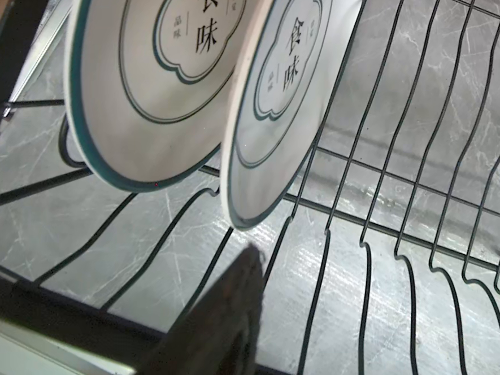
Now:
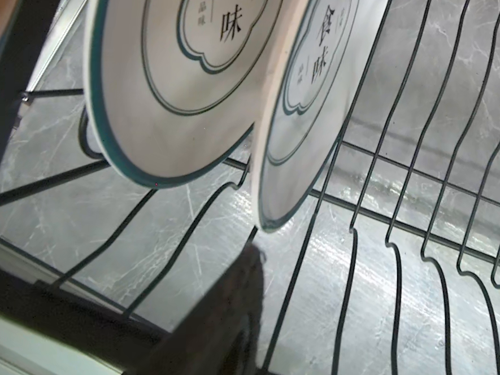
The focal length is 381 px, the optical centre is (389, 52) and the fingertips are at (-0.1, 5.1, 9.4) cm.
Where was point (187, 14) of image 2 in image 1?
[163, 28]
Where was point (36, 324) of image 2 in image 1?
[19, 319]
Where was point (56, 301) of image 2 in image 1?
[37, 300]
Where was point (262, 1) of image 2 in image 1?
[237, 15]
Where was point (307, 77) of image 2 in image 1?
[278, 85]
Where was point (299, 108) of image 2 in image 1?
[271, 114]
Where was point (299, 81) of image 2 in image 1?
[269, 88]
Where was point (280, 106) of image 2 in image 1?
[249, 110]
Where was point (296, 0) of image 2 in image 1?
[259, 13]
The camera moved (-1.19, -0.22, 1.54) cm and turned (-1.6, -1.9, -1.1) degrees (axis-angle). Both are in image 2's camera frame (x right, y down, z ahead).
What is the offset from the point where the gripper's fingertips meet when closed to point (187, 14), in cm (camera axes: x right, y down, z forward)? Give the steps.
Match in image 1: (163, 28)
Lens distortion: small
With the camera's turn undone = (163, 28) rotated by (1.6, 1.9, 1.1) degrees = (180, 14)
Disparity in x = 180 - 187 = -7 px, too small to triangulate
Depth by eye ≈ 16.6 cm
Right of the camera ≈ -8.8 cm
Down from the camera ≈ -1.5 cm
From the fingertips = (right, down, depth) - fingertips = (-8.8, -1.5, 16.6) - (-0.1, 5.1, 9.4) = (-8.7, -6.6, 7.2) cm
Would the fingertips close on that exact spot? no
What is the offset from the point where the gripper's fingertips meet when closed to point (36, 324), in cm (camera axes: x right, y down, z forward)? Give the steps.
Match in image 1: (19, 319)
Lens distortion: small
With the camera's turn undone = (19, 319) rotated by (1.6, 1.9, 1.1) degrees = (44, 289)
Disparity in y = 289 - 324 = -35 px
Pixels from centre = 289 - 52 = 237 px
Depth = (focal length * move down - pixels from centre * move ahead) / disparity = (381 * (-0.22) - 237 * 1.54) / (-35) = (-83.82 - 364.98) / (-35) = -448.8 / (-35) = 12.8 cm
Right of the camera ≈ -11.9 cm
Down from the camera ≈ 8.6 cm
From the fingertips = (right, down, depth) - fingertips = (-11.9, 8.6, 12.8) - (-0.1, 5.1, 9.4) = (-11.8, 3.5, 3.4) cm
Would the fingertips close on that exact spot? no
